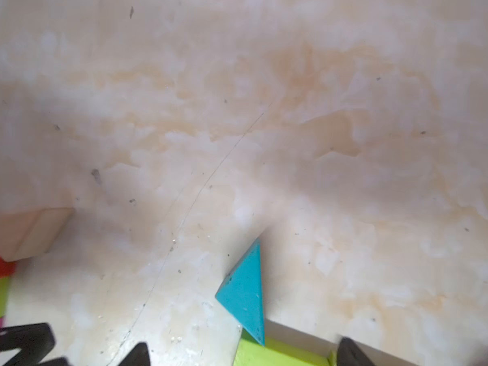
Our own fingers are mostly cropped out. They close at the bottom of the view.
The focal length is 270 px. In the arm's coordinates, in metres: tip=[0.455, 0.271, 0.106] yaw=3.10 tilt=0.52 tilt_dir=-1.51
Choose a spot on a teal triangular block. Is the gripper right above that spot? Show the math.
Teal triangular block: pixel (247, 296)
Going straight down, the gripper lands at: (244, 305)
Gap right in the picture ~ 0.002 m
Gap up in the picture ~ 0.005 m
Picture right, in the arm's axes = (cos(yaw), sin(yaw)) = (cos(3.10), sin(3.10)) = (-0.999, 0.042)
Picture up, in the arm's axes = (-sin(yaw), cos(yaw)) = (-0.042, -0.999)
Move = gap right * picture right + gap up * picture up = 0.002 * (-0.999, 0.042) + 0.005 * (-0.042, -0.999) = (-0.002, -0.005) m
New position = tip + move = (0.455, 0.271) + (-0.002, -0.005) = (0.453, 0.266) m
Distance to move = sqrt((-0.002)**2 + (-0.005)**2) = 0.005 m
Lined up (within 0.02 m)? 0.005 < 0.02, so yes
